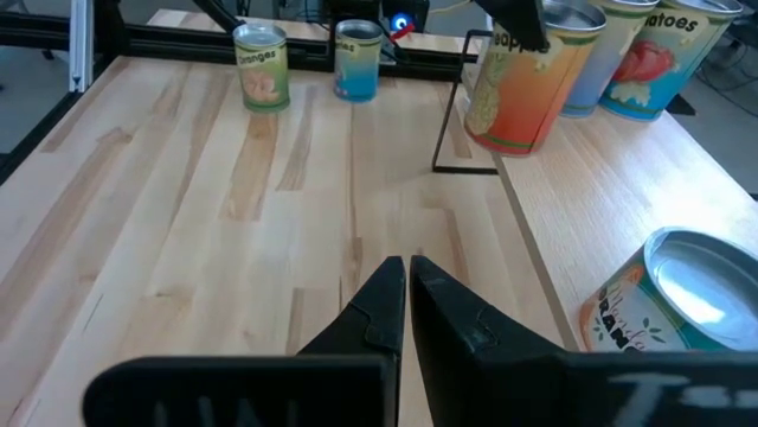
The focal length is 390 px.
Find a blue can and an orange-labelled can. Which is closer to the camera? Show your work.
Blue can: pixel (359, 33), depth ≈ 54.0 cm
Orange-labelled can: pixel (527, 77), depth ≈ 25.4 cm
Depths: 25.4 < 54.0
Closer to the camera: orange-labelled can
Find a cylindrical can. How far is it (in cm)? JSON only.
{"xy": [688, 23], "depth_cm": 29.8}
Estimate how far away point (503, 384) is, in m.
0.048
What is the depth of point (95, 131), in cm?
48.3
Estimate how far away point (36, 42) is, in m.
0.592
